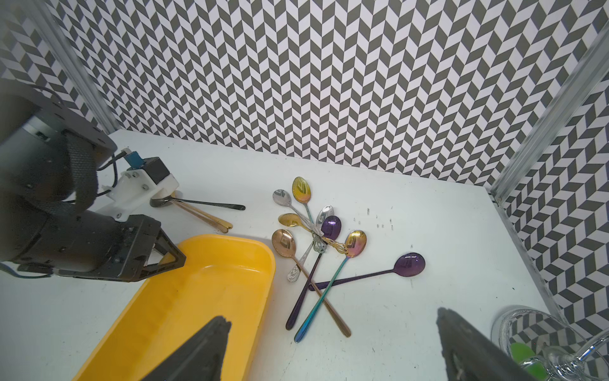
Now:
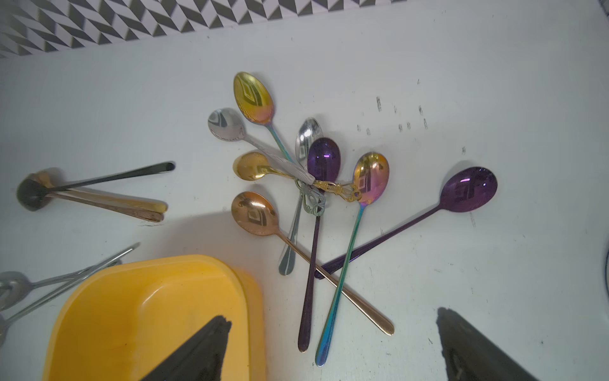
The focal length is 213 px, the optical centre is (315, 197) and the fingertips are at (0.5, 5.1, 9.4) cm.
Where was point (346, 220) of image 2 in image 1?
[335, 262]
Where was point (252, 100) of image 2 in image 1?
[301, 189]
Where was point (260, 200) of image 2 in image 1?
[290, 235]
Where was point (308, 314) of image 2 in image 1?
[297, 309]
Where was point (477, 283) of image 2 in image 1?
[410, 322]
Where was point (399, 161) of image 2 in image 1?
[373, 241]
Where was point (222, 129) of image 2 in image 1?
[280, 197]
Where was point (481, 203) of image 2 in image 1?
[415, 273]
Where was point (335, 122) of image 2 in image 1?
[342, 213]
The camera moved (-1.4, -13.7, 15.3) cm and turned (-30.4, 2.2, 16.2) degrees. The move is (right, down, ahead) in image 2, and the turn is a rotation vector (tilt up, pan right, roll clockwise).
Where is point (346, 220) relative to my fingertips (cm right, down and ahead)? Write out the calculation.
Same point in image 1: (335, 262)
Lens distortion: small, but non-square pixels can throw off triangulation
Depth by eye ≈ 24.6 cm
Right of the camera ≈ 3.5 cm
Down from the camera ≈ 2.4 cm
From the fingertips = (right, down, depth) - fingertips = (3.5, 2.4, 24.6) - (0.5, 5.1, 9.4) = (3.0, -2.7, 15.2) cm
Would the fingertips close on that exact spot? no
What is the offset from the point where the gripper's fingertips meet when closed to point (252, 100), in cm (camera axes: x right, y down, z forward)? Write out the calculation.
Same point in image 1: (301, 189)
Lens distortion: small, but non-square pixels can throw off triangulation
Depth by eye ≈ 28.2 cm
Right of the camera ≈ -8.4 cm
Down from the camera ≈ -12.1 cm
From the fingertips = (right, down, depth) - fingertips = (-8.4, -12.1, 28.2) - (0.5, 5.1, 9.4) = (-8.9, -17.2, 18.8) cm
Would the fingertips close on that exact spot? no
